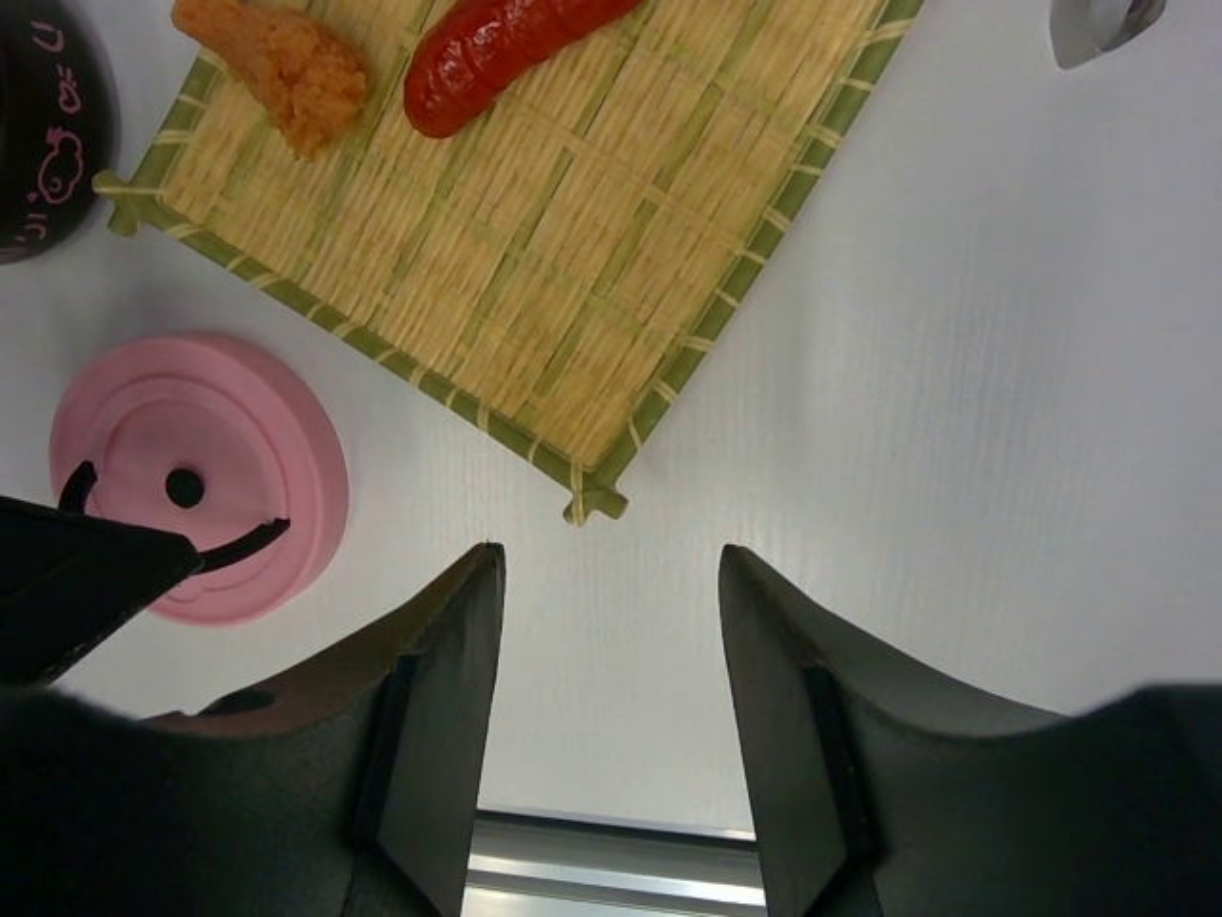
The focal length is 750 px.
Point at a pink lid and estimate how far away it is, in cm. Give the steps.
Location: (210, 444)
Opposite edges: (108, 354), (305, 586)
Size in pixels = sqrt((305 - 108)^2 + (586 - 354)^2) = 304 px
Real size ≈ 11.9 cm
Distance from the camera = focal length * real size / size in pixels = 750 * 11.9 / 304 = 29.4 cm
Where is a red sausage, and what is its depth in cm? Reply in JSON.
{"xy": [485, 42], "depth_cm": 23.6}
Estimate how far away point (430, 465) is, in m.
0.302
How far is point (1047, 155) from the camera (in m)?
0.244
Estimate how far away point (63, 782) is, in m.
0.037
